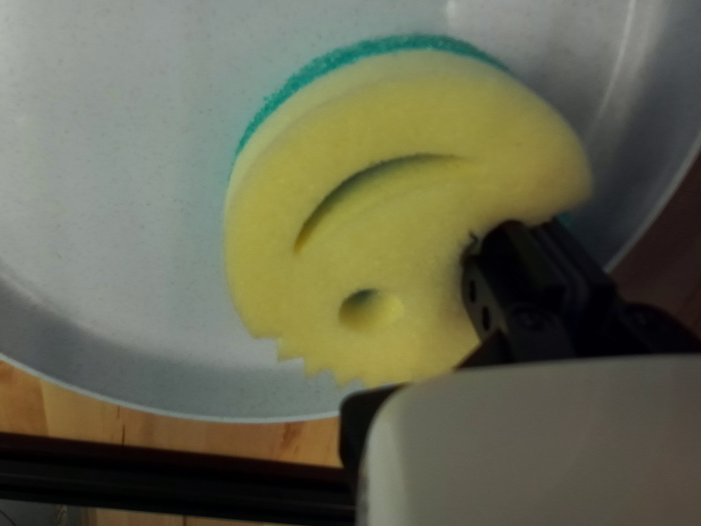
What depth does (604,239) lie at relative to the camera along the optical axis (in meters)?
0.17

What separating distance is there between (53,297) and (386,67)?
0.460 ft

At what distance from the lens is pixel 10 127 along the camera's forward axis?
5.91 inches

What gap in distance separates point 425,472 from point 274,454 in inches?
7.81

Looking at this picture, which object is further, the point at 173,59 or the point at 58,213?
the point at 58,213

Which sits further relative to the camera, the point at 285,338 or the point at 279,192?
the point at 285,338

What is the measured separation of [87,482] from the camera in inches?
9.00

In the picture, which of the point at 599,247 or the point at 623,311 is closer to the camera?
the point at 623,311

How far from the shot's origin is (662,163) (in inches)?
6.02

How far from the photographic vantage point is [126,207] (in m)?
0.17

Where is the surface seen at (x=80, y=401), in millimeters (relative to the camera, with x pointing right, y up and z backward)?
(-118, -61, -222)

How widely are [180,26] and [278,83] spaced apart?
0.099 feet

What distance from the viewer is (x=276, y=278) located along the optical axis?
0.485ft

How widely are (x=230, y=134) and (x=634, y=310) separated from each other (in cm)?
11.5

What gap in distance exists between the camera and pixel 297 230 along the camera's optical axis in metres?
0.14

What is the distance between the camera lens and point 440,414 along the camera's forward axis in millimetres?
74

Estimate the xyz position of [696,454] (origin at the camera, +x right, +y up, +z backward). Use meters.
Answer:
(0.042, -0.023, -0.069)

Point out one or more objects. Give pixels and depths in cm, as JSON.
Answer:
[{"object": "sponge", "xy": [449, 114], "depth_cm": 12.9}]
